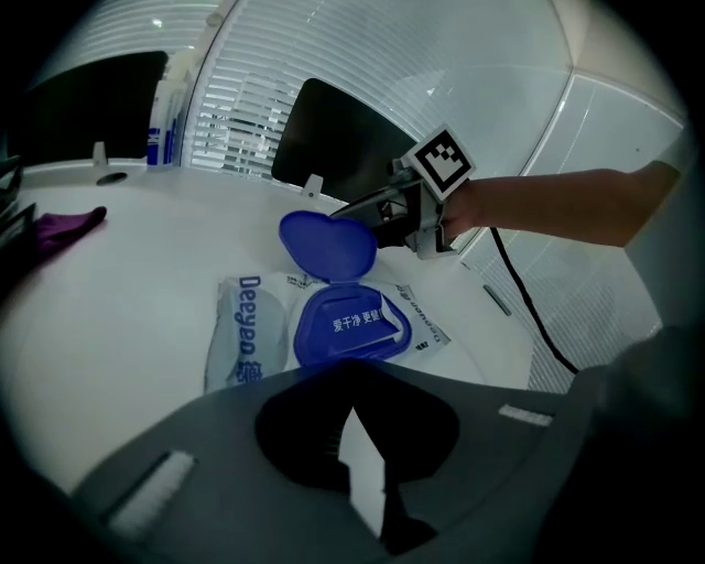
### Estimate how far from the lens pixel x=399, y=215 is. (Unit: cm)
18.5

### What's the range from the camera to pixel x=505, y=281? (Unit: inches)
25.9

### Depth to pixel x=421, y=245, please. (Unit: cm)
20.4

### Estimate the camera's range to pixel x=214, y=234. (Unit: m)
0.154

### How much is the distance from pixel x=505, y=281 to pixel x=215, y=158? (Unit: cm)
118.1

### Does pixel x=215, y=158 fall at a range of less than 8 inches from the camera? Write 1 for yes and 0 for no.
0

